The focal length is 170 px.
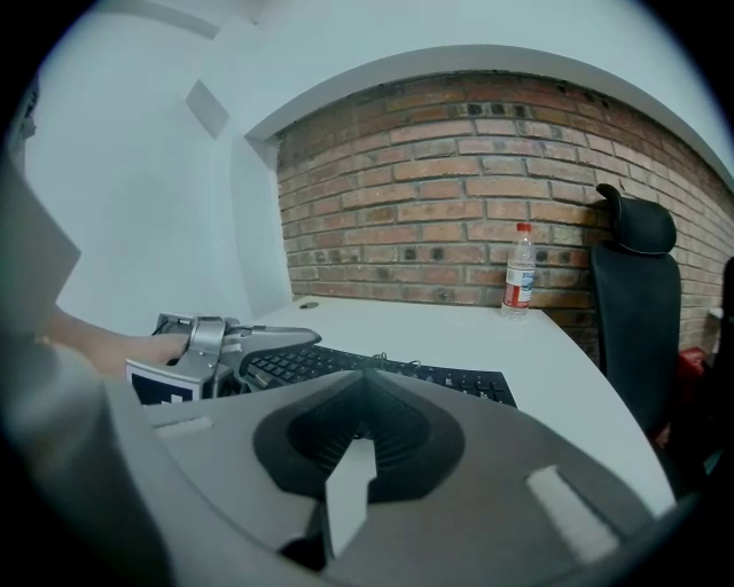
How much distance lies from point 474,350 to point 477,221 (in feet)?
1.000

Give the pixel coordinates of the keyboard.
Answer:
[459, 377]

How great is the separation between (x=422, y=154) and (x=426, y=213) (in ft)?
0.534

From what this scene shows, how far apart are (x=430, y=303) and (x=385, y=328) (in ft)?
0.569

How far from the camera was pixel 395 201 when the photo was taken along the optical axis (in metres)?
0.438

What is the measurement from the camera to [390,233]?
18.43 inches

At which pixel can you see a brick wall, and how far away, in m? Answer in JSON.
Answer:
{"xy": [459, 194], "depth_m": 0.371}

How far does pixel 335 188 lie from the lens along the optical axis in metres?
0.494

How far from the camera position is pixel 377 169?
16.94 inches

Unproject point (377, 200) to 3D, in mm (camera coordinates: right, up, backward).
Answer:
(27, 253, -455)

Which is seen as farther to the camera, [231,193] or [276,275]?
[276,275]

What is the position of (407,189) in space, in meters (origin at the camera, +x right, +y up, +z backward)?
(0.105, 0.266, -0.418)

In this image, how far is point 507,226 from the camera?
1.128 feet

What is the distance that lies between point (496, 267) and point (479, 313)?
0.409 feet

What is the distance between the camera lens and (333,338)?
365 mm

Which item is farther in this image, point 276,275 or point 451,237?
point 276,275

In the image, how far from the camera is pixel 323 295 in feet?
2.044

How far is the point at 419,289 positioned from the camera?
0.480 metres
